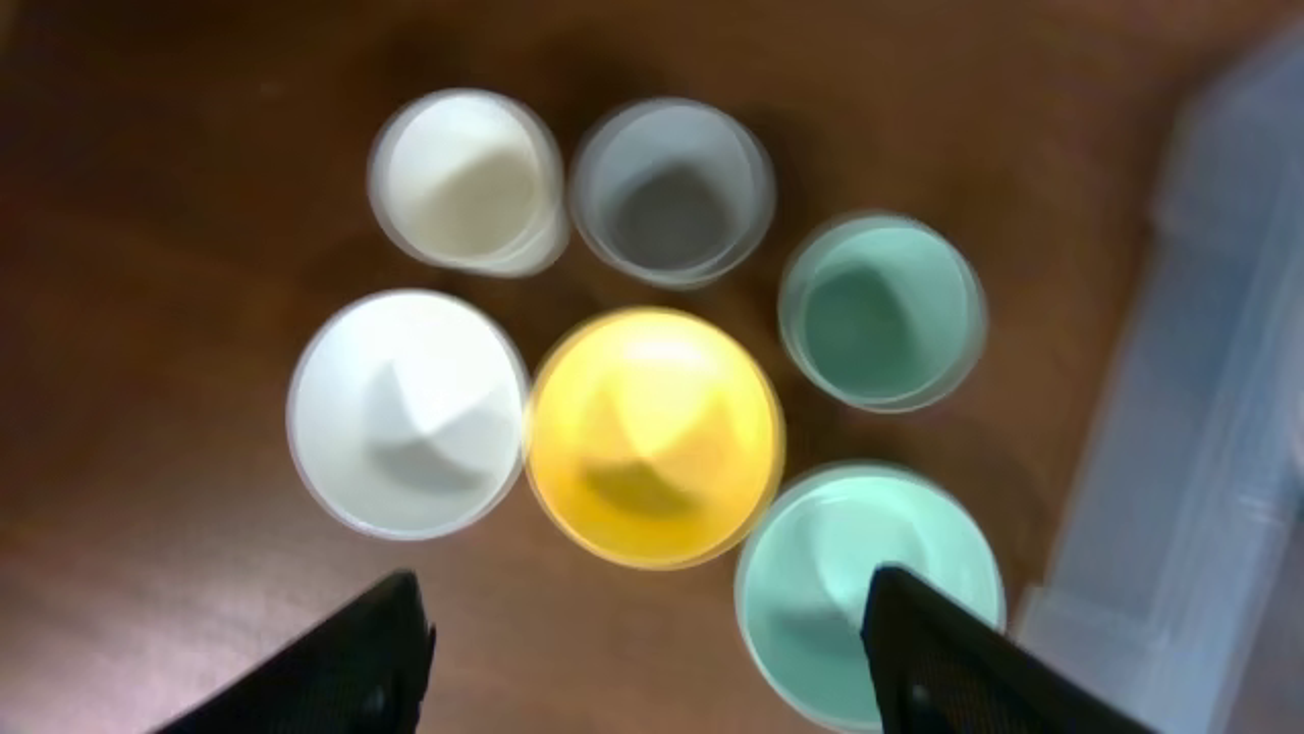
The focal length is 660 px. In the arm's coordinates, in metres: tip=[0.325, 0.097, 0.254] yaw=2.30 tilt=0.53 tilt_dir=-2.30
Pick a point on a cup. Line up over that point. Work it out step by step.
Cup: pixel (404, 408)
Going straight down, the gripper lands at: (683, 467)
Gap right in the image ≈ -0.156 m
Gap up in the image ≈ 0.029 m
Image right, in the arm's axes = (cos(yaw), sin(yaw)) = (cos(2.30), sin(2.30)) = (-0.666, 0.746)
Image up, in the arm's axes = (-sin(yaw), cos(yaw)) = (-0.746, -0.666)
Move = gap right × image right + gap up × image up = -0.156 × (-0.666, 0.746) + 0.029 × (-0.746, -0.666) = (0.082, -0.136) m
New position = tip + move = (0.325, 0.097) + (0.082, -0.136) = (0.407, -0.039) m
Length of the move = √(0.082² + (-0.136)²) = 0.159 m
Already lined up (within 0.02 m)? 0.159 ≥ 0.02, so no
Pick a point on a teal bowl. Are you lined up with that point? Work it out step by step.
Teal bowl: pixel (862, 516)
Going straight down, the gripper lands at: (683, 467)
Gap right in the image ≈ 0.095 m
Gap up in the image ≈ -0.024 m
Image right, in the arm's axes = (cos(yaw), sin(yaw)) = (cos(2.30), sin(2.30)) = (-0.666, 0.746)
Image up, in the arm's axes = (-sin(yaw), cos(yaw)) = (-0.746, -0.666)
Move = gap right × image right + gap up × image up = 0.095 × (-0.666, 0.746) + (-0.024) × (-0.746, -0.666) = (-0.045, 0.087) m
New position = tip + move = (0.325, 0.097) + (-0.045, 0.087) = (0.280, 0.184) m
Length of the move = √((-0.045)² + 0.087²) = 0.098 m
Lined up (within 0.02 m)? 0.098 ≥ 0.02, so no
